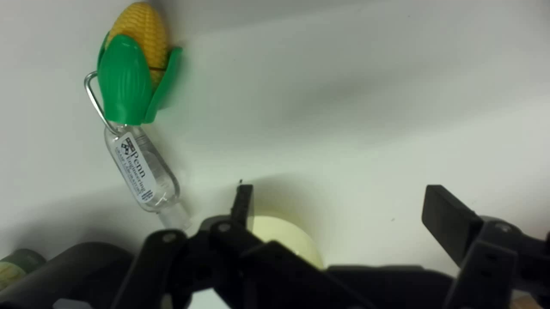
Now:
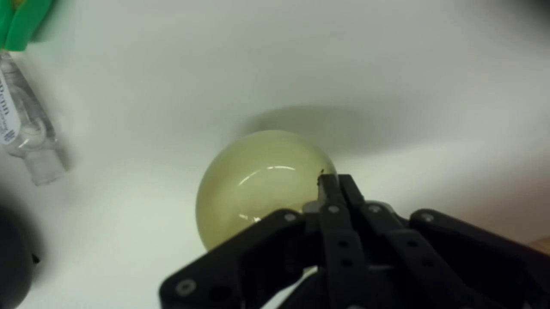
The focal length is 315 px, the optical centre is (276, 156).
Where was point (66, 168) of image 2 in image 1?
[189, 215]
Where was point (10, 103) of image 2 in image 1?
[145, 165]
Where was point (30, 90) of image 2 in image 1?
[157, 152]
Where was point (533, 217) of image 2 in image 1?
out of view
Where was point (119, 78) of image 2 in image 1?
[235, 132]
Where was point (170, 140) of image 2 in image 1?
[284, 183]
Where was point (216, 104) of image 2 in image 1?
[327, 146]
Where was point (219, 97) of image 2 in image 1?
[329, 140]
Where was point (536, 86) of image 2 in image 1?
out of view
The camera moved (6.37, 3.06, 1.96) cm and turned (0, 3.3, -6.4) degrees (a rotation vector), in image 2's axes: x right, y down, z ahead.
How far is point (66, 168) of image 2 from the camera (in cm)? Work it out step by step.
In image 1: (189, 215)
Lens distortion: small
With the camera's turn undone = (189, 215) rotated by (0, -3.3, 6.4) degrees = (163, 205)
Disparity in x = 163 - 66 = 97 px
Pixels from centre = 163 - 276 = -113 px
Depth = (focal length × move right - pixels from centre × move ahead) / disparity = (315 × 6.37 - (-113) × 1.96) / 97 = (2006.55 - (-221.48)) / 97 = 2228.03 / 97 = 23.0 cm
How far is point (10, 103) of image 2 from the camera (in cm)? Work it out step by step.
In image 1: (145, 165)
Lens distortion: small
With the camera's turn undone = (145, 165) rotated by (0, -3.3, 6.4) degrees = (123, 149)
Disparity in x = 123 - 10 = 113 px
Pixels from centre = 123 - 276 = -153 px
Depth = (focal length × move right - pixels from centre × move ahead) / disparity = (315 × 6.37 - (-153) × 1.96) / 113 = (2006.55 - (-299.88)) / 113 = 2306.43 / 113 = 20.4 cm
